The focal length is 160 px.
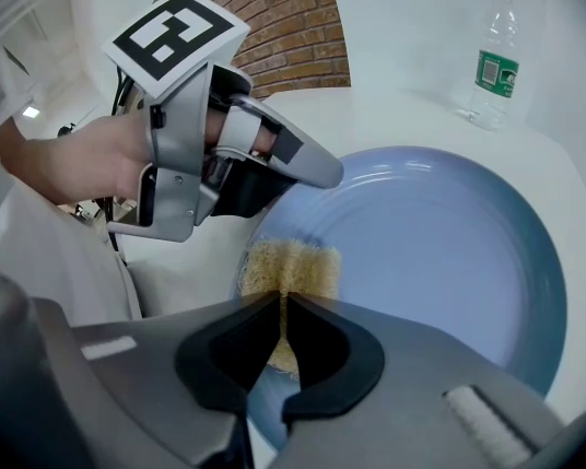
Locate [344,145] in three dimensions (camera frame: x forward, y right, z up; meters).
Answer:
(0.203, 0.074, 0.121)

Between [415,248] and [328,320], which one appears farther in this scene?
[415,248]

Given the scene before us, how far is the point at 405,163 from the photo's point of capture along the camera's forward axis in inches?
5.41

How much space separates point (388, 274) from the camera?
0.12 metres

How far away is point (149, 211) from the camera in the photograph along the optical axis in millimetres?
87

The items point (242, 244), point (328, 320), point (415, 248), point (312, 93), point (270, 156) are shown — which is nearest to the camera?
point (328, 320)

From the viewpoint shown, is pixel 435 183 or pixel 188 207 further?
pixel 435 183

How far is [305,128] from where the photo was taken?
253mm

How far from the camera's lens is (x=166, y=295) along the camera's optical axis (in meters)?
0.17

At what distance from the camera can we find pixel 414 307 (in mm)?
101

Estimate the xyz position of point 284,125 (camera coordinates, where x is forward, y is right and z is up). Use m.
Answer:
(0.084, -0.004, 0.064)

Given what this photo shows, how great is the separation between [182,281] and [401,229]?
23.7cm

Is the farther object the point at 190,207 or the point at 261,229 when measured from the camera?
the point at 261,229

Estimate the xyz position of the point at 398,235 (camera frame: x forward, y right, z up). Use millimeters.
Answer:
(124, 86, -3)

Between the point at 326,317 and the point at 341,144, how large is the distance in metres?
0.22

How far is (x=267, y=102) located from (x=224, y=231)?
0.43 metres

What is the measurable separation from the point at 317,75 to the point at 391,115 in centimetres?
47.0

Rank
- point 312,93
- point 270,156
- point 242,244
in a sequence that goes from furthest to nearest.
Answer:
point 312,93 → point 242,244 → point 270,156

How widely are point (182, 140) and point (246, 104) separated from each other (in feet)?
0.13

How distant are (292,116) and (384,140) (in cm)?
20.3

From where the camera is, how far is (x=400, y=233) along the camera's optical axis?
12.4cm

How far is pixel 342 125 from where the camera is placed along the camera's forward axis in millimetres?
230

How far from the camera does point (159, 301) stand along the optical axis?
0.17 meters
